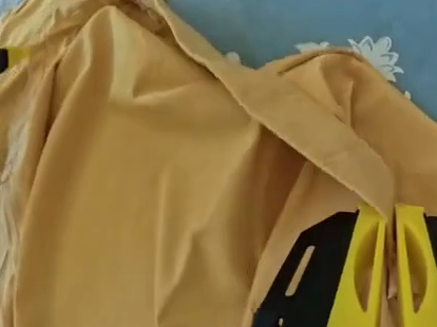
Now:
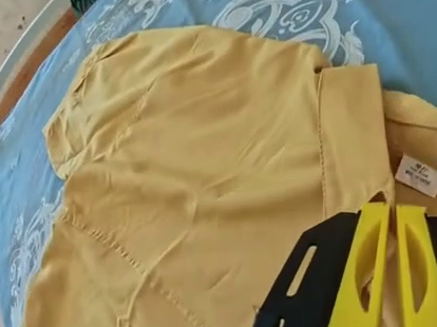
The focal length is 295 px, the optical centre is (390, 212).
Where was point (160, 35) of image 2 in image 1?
out of view
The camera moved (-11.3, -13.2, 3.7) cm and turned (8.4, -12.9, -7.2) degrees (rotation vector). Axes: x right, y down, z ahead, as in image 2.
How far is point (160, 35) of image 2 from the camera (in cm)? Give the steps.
Same point in image 1: out of view, so can't triangulate
Depth ≈ 30.7 cm
